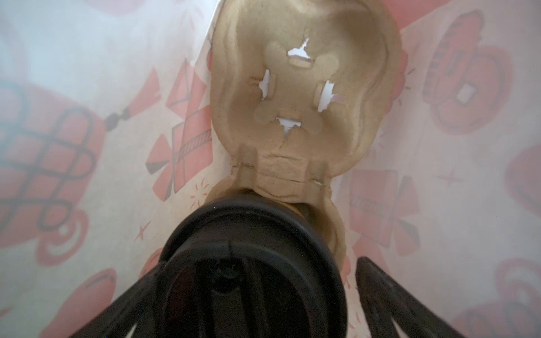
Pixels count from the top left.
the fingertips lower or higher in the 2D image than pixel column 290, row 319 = higher
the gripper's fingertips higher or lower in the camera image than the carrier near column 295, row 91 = lower
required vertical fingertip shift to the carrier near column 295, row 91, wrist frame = 7.0 cm up
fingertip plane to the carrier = 7.9 cm
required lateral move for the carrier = right
